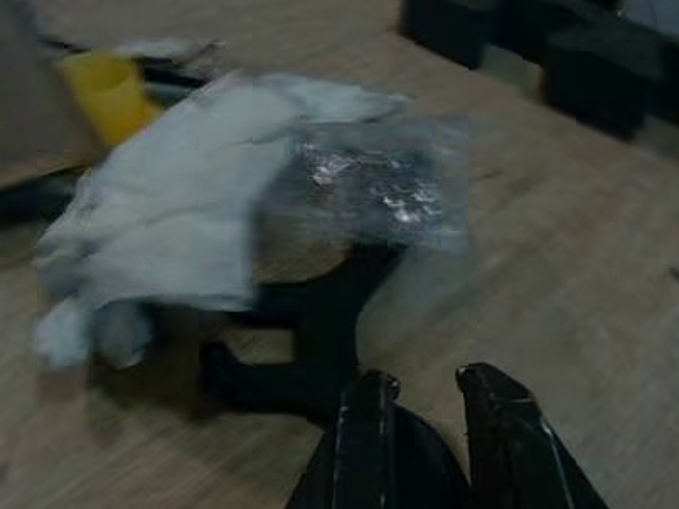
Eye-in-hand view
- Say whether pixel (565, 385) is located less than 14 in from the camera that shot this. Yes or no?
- Yes
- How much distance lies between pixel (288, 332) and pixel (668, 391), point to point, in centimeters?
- I'd say 9.6 cm.
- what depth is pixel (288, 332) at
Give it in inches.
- About 6.7 in from the camera.
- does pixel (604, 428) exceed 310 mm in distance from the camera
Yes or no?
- No
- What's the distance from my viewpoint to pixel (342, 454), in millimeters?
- The depth is 83 mm.
